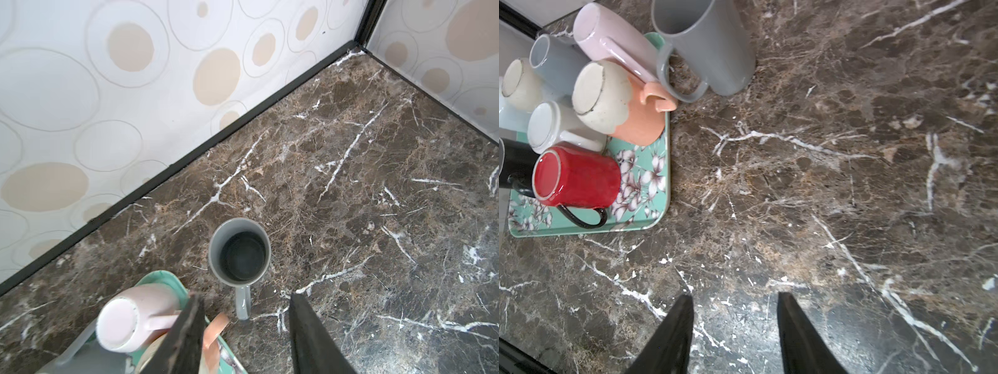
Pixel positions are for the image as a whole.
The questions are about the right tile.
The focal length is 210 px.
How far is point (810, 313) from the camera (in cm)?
22.9
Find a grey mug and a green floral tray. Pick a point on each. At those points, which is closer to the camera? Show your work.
Grey mug: at (708, 46), depth ≈ 21.8 cm
Green floral tray: at (644, 224), depth ≈ 32.7 cm
Depths: 21.8 < 32.7
Answer: grey mug
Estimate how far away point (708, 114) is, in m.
0.312
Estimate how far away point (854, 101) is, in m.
0.236
